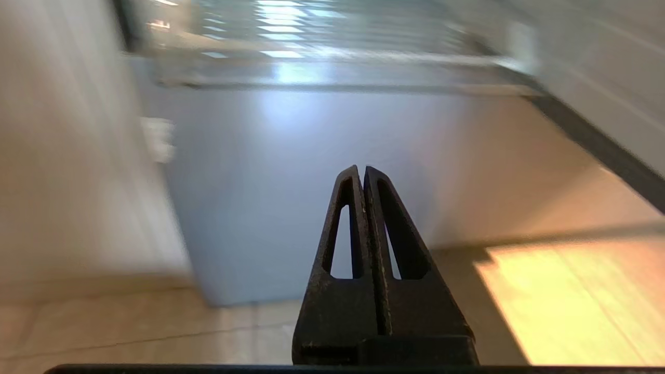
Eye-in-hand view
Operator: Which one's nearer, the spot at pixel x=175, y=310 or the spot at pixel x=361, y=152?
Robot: spot at pixel x=361, y=152
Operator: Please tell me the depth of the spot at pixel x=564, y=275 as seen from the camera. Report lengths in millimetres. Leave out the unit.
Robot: 1285
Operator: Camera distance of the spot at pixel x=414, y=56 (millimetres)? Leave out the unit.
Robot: 558
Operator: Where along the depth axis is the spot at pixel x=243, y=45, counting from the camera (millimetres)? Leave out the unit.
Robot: 528
